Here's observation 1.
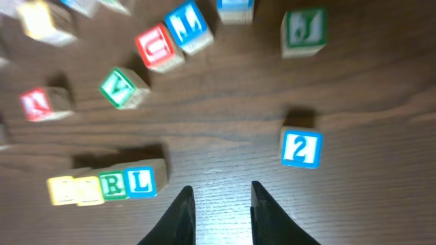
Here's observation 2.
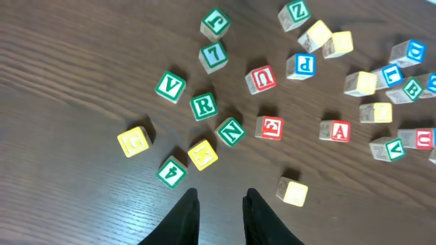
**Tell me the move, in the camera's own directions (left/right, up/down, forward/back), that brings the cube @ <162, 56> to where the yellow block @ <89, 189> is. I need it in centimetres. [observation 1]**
Left by 8.2 centimetres; down by 12.8 centimetres; forward by 2.7 centimetres.

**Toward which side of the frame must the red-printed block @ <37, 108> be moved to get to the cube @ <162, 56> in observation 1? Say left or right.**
Right.

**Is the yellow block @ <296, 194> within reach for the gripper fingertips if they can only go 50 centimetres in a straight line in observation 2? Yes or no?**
Yes.

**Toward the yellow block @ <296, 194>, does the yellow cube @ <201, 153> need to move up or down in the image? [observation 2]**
Down.

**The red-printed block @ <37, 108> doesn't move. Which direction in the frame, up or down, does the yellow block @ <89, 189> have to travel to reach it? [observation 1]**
Up.

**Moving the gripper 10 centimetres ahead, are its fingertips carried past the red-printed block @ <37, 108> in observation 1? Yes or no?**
No.

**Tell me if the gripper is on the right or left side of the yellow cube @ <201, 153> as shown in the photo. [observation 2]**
Right.

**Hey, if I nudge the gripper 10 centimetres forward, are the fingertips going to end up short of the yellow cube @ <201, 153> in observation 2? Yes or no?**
Yes.

